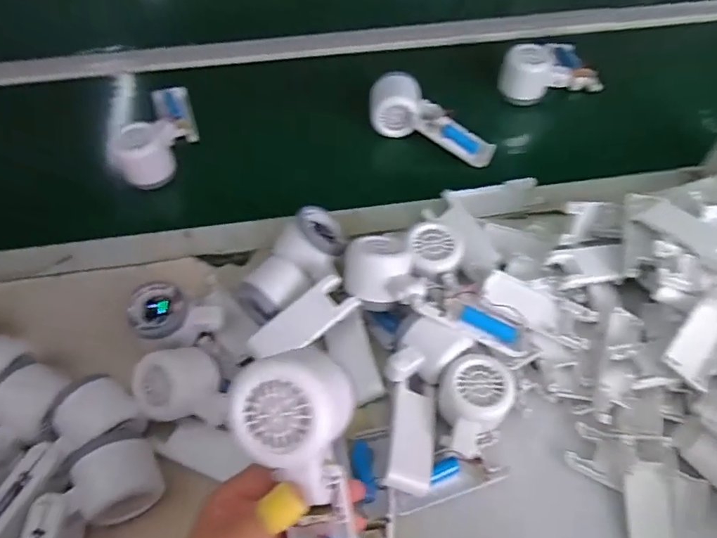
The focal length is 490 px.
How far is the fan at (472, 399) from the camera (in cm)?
41.3
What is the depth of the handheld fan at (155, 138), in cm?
59.4
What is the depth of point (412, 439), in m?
0.408
